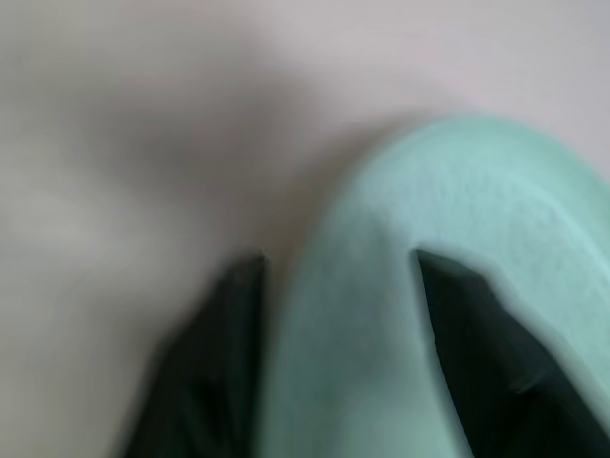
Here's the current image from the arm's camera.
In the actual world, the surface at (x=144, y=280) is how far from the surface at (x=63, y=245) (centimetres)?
Close to 2.0 cm.

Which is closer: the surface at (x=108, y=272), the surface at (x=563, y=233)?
Going with the surface at (x=108, y=272).

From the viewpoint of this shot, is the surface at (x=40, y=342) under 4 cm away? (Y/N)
N

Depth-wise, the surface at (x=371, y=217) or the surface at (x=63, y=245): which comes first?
The surface at (x=63, y=245), I think.

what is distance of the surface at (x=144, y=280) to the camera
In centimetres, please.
9.5 cm or so.

